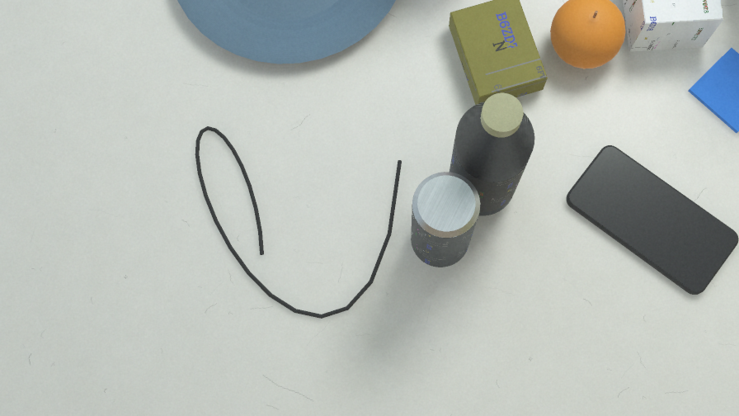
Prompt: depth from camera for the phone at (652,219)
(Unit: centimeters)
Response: around 86.2 centimeters

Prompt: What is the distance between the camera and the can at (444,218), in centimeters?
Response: around 74.0 centimeters

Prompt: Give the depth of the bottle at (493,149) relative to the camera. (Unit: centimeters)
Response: around 72.4 centimeters

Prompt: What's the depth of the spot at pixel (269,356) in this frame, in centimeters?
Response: around 85.2 centimeters

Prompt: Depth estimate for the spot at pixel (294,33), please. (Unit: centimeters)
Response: around 91.6 centimeters

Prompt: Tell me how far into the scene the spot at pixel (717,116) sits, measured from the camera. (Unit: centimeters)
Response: around 89.2 centimeters

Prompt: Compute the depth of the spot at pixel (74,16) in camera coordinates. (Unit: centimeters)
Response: around 93.9 centimeters

